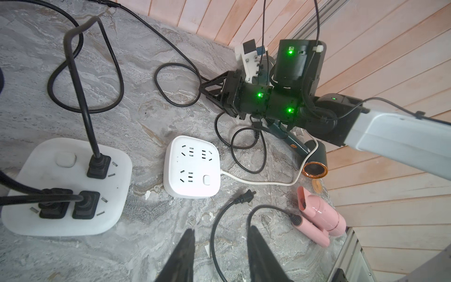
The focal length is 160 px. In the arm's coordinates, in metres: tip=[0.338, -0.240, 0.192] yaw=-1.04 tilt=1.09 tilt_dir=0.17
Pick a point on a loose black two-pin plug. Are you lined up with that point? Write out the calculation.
Loose black two-pin plug: at (245, 196)
Going straight down, the gripper lands at: (150, 236)
Error right in the image: about 0.165 m
Error up in the image: about 0.067 m
Image right, in the arm's axes = (cos(yaw), sin(yaw)) = (cos(-1.04), sin(-1.04)) = (0.506, -0.862)
Image up, in the arm's axes = (-sin(yaw), cos(yaw)) = (0.862, 0.506)
Move = error right * image right + error up * image up = 0.165 * (0.506, -0.862) + 0.067 * (0.862, 0.506) = (0.141, -0.108) m
Target = tip + move = (0.338, -0.240) + (0.141, -0.108) = (0.479, -0.348) m
Length of the move = sqrt(0.141^2 + (-0.108)^2) = 0.178 m
Lined up (within 0.02 m)? 0.178 >= 0.02, so no
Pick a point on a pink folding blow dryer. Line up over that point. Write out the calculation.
Pink folding blow dryer: at (319, 221)
Going straight down, the gripper lands at: (150, 236)
Error right in the image: about 0.407 m
Error up in the image: about 0.034 m
Image right, in the arm's axes = (cos(yaw), sin(yaw)) = (cos(-1.04), sin(-1.04)) = (0.506, -0.862)
Image up, in the arm's axes = (-sin(yaw), cos(yaw)) = (0.862, 0.506)
Move = error right * image right + error up * image up = 0.407 * (0.506, -0.862) + 0.034 * (0.862, 0.506) = (0.235, -0.334) m
Target = tip + move = (0.338, -0.240) + (0.235, -0.334) = (0.573, -0.574) m
Length of the move = sqrt(0.235^2 + (-0.334)^2) = 0.408 m
Already lined up (within 0.02 m)? 0.408 >= 0.02, so no
